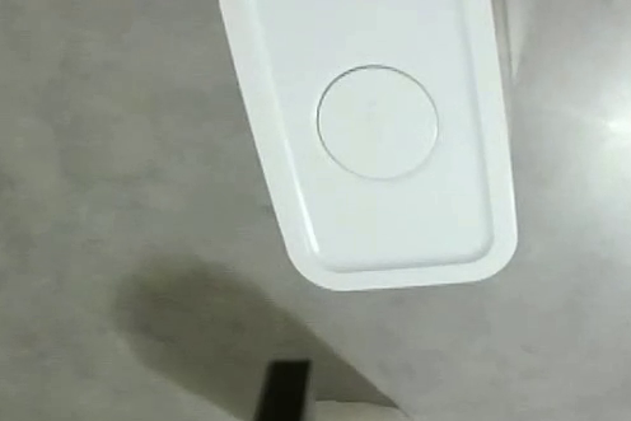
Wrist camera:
Q: Width of the round button located at x=377, y=111 please. (in centimeters) Format: JSON
A: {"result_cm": 5.0}
